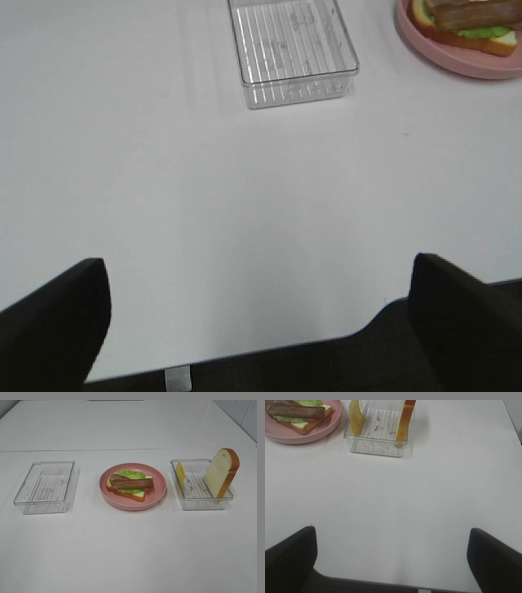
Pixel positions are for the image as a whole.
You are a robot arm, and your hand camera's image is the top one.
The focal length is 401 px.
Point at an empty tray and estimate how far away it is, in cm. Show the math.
Pixel: (293, 49)
Edges: (238, 55), (349, 40)
Span in pixels = sqrt((349 - 238)^2 + (55 - 40)^2) = 112 px
Physical span ≈ 14.1 cm
Depth = focal length * physical span / span in pixels = 401 * 14.1 / 112 = 50.5 cm
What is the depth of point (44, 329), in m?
0.09
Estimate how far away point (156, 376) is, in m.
0.38
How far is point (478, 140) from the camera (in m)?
0.46
